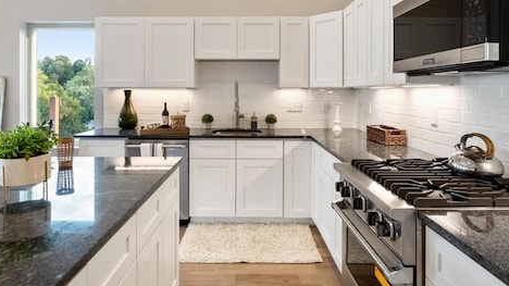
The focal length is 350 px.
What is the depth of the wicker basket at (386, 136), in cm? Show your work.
Opposite edges: (366, 133), (407, 137)
Actual span ≈ 33.8 cm
Apparent span = √((407 - 366)² + (137 - 133)²) = 41 px
Depth = focal length × actual span / apparent span = 350 × 33.8 / 41 = 288.5 cm
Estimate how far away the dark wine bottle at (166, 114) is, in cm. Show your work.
Opposite edges: (165, 102), (165, 127)
Actual span ≈ 28.0 cm
Apparent span = 127 - 102 = 25 px
Depth = focal length × actual span / apparent span = 350 × 28.0 / 25 = 392.0 cm
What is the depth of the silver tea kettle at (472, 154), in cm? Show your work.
Opposite edges: (447, 163), (503, 163)
Actual span ≈ 25.8 cm
Apparent span = 503 - 447 = 56 px
Depth = focal length × actual span / apparent span = 350 × 25.8 / 56 = 161.2 cm
